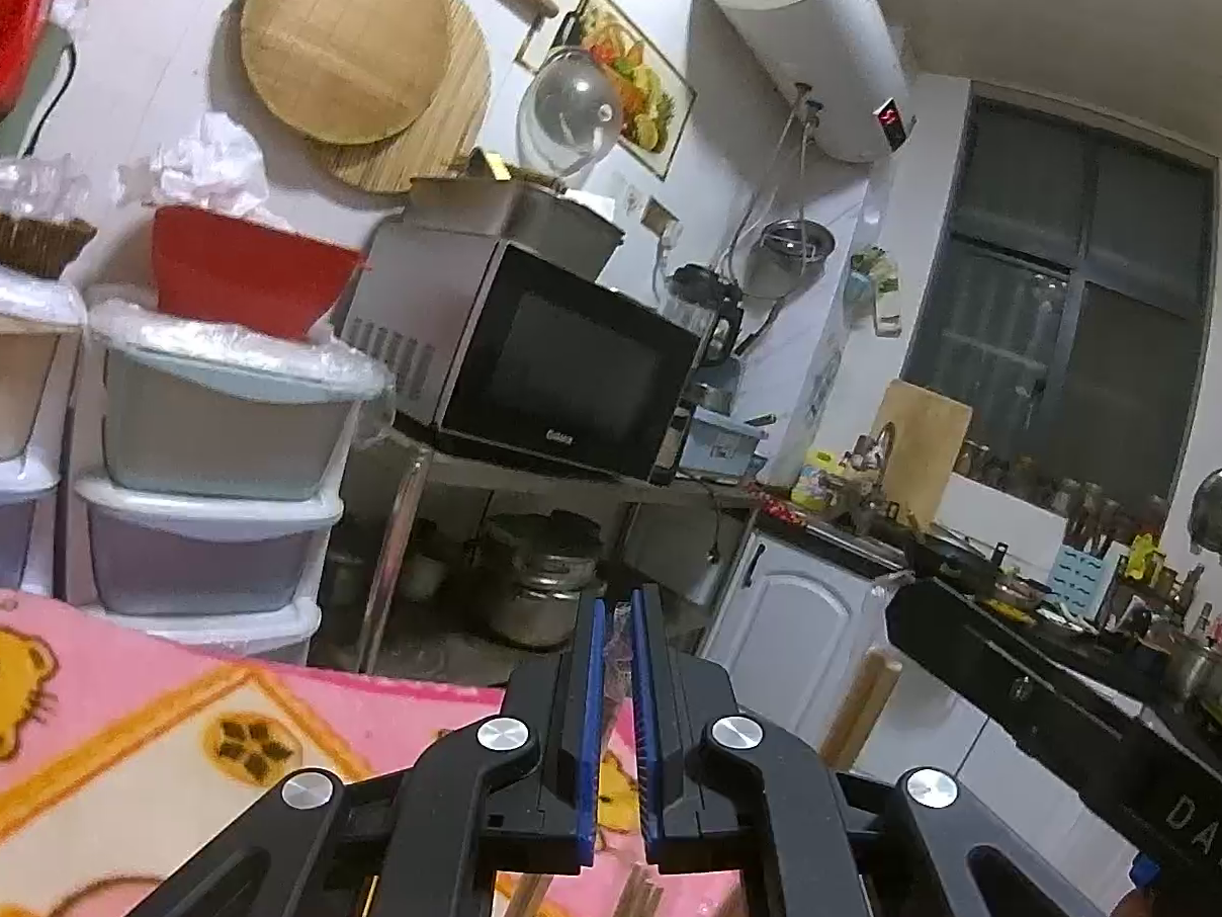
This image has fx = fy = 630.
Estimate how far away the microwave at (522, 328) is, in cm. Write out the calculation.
True span ~ 26.8 cm
Edge pixels: (477, 449), (548, 260)
Span in pixels = sqrt((548 - 477)**2 + (449 - 260)**2) = 202 px
Distance from the camera = focal length * true span / span in pixels = 630 * 26.8 / 202 = 83.6 cm
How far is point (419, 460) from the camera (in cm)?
73.0
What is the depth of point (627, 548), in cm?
194.4
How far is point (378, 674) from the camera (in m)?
0.860
